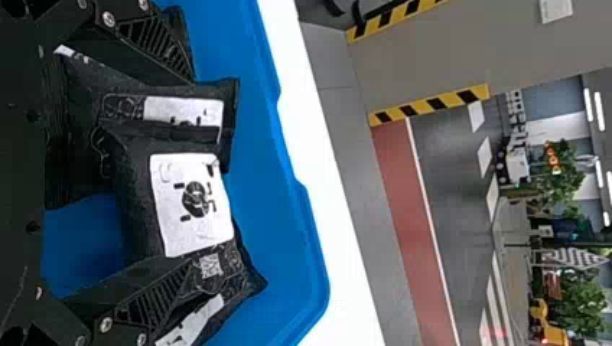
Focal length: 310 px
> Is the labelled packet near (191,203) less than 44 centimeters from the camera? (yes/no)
Yes.
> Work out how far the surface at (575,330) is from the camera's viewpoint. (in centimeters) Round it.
About 854 centimeters.
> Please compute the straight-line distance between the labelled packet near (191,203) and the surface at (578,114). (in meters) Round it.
About 14.52 meters.
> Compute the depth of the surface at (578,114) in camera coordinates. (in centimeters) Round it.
About 1088 centimeters.
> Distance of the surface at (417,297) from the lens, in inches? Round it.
About 107 inches.
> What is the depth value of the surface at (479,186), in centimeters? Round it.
About 580 centimeters.
